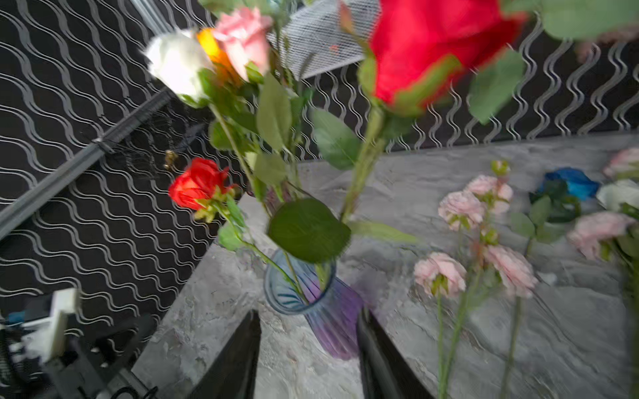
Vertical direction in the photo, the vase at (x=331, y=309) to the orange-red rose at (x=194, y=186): up.
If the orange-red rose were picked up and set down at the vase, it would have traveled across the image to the right.
